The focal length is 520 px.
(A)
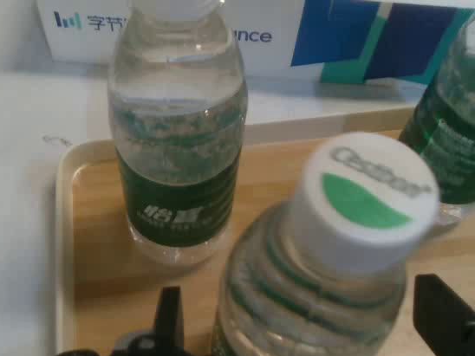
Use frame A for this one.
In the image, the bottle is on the right.
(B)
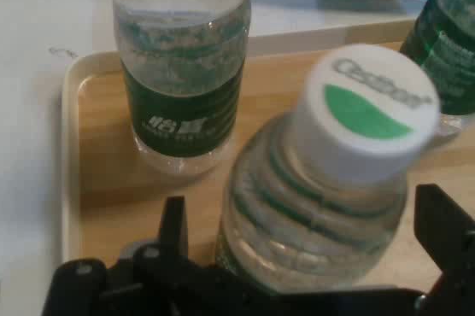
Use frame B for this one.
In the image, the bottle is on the right.
